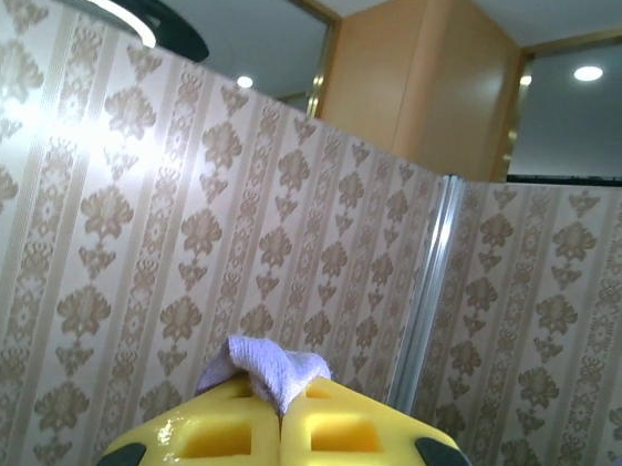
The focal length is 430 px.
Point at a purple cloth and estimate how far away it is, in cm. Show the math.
Position in the image: (281, 372)
Endpoints: (260, 396), (274, 342)
Size in pixels = sqrt((274 - 260)^2 + (396 - 342)^2) = 56 px
True size: about 1.0 cm
Depth = focal length * true size / size in pixels = 430 * 1.0 / 56 = 7.7 cm
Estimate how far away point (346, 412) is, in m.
0.071
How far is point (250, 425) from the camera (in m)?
0.069
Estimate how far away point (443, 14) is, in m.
1.979
